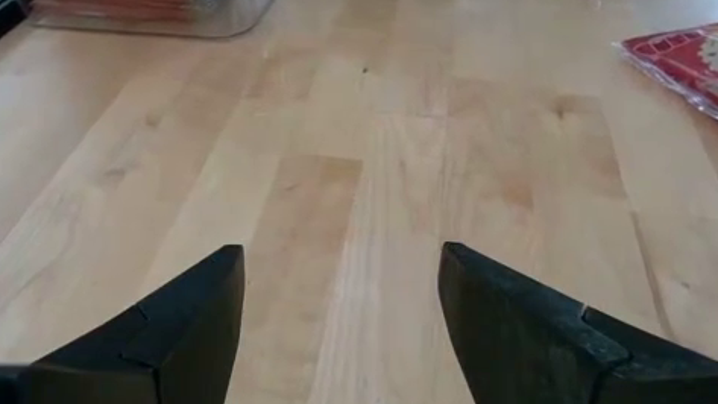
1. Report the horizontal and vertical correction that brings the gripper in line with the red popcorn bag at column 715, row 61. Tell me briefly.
Jog 0.25 metres to the right and 0.03 metres up.
